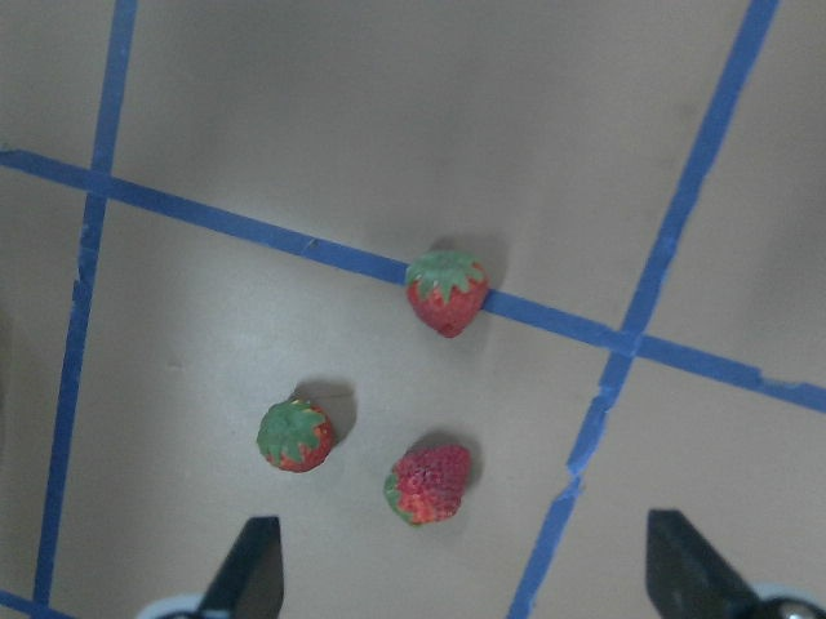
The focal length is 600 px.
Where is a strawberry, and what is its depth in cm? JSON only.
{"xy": [445, 283], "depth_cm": 22.3}
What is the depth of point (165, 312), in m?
0.272
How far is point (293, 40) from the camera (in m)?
0.238
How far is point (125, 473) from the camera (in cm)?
29.4
